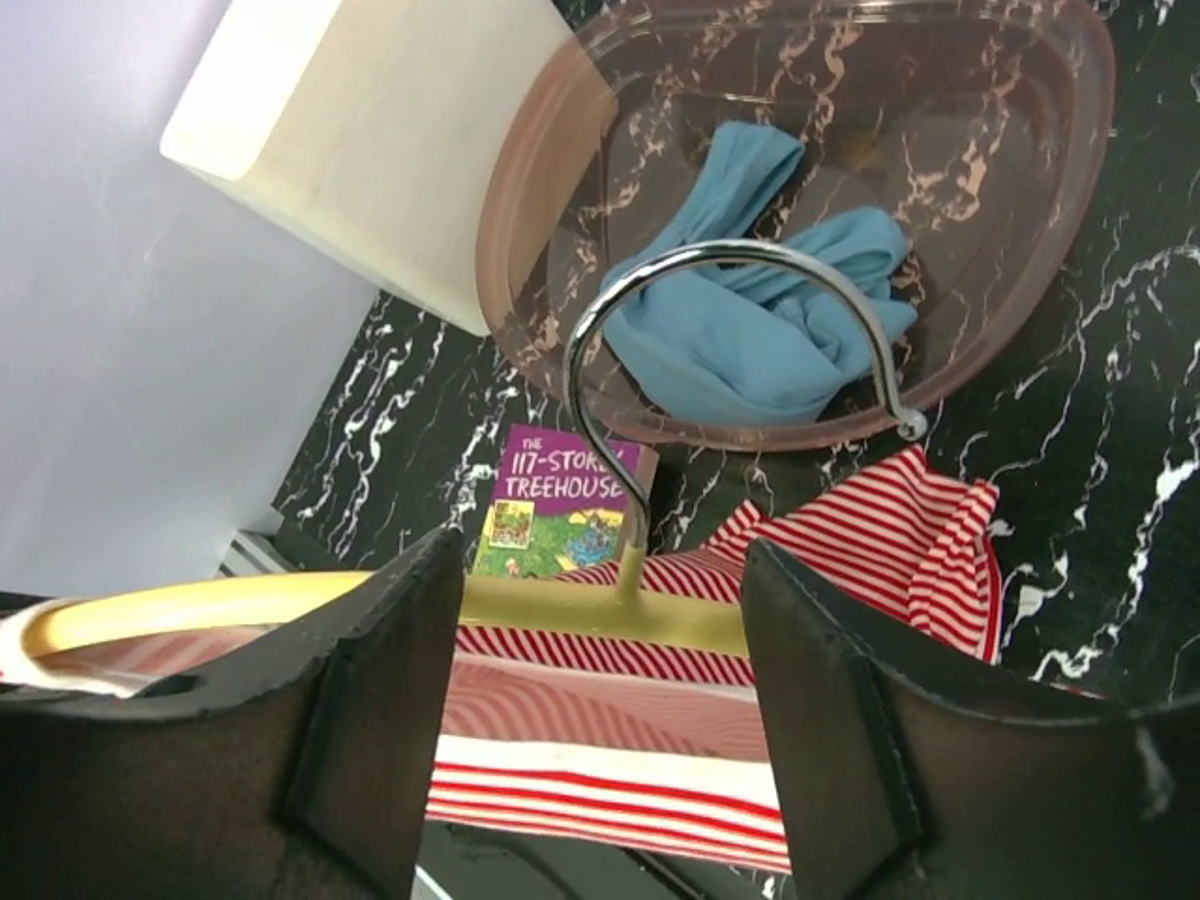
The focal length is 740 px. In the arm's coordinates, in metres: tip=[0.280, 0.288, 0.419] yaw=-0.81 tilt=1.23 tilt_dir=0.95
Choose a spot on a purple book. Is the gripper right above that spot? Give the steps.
Purple book: pixel (555, 514)
Going straight down, the gripper lands at: (625, 562)
Gap right in the image ≈ -0.226 m
Gap up in the image ≈ 0.110 m
Image right, in the arm's axes = (cos(yaw), sin(yaw)) = (cos(-0.81), sin(-0.81)) = (0.689, -0.724)
Image up, in the arm's axes = (-sin(yaw), cos(yaw)) = (0.724, 0.689)
Move = gap right × image right + gap up × image up = -0.226 × (0.689, -0.724) + 0.110 × (0.724, 0.689) = (-0.076, 0.239) m
New position = tip + move = (0.280, 0.288) + (-0.076, 0.239) = (0.204, 0.527) m
Length of the move = √((-0.076)² + 0.239²) = 0.251 m
Lined up (within 0.02 m)? 0.251 ≥ 0.02, so no
